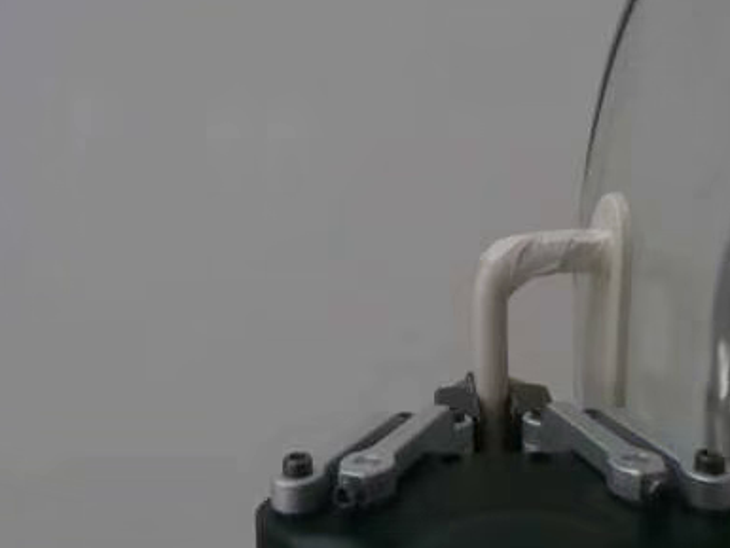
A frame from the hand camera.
Given 120 centimetres, is pixel (236,541) nearer the camera than that?
Answer:
yes
Tell me how far into the scene pixel (370,237) sits, measured from the camera. Round it. Don't use digits.
Answer:
fifty-five centimetres
How far is pixel (296,319) from me, looking through this camera? Round it. Don't use digits.
Answer:
fifty-five centimetres
At what distance from the camera does pixel (522,21) appear? Round it. Don't use digits.
Answer:
fifty-four centimetres
If you stretched a string from pixel (16,71) straight to pixel (287,6), how long would it be? Round it. Don't use digits.
Answer:
twenty-five centimetres
Tell me how far into the scene pixel (16,71) sits, measured from the camera. Round it. Don't use digits.
Answer:
sixty centimetres
